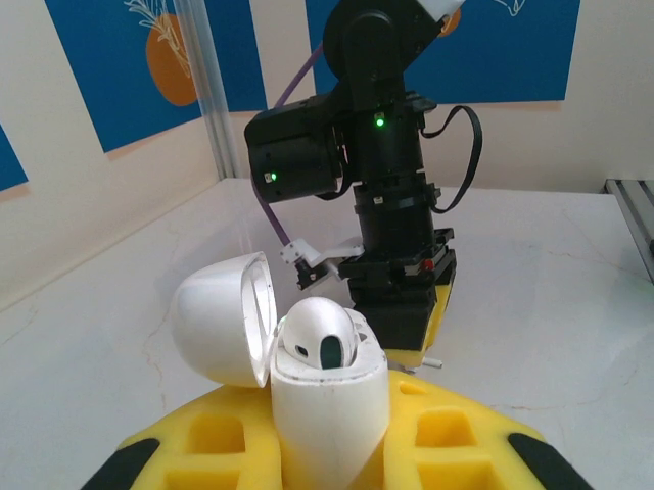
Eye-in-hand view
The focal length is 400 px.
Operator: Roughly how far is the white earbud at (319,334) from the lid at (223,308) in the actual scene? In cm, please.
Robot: ~1.6 cm
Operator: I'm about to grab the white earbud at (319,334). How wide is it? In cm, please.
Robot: Around 1.3 cm, I'd say.
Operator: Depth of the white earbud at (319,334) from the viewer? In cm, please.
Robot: Maybe 6.6 cm.
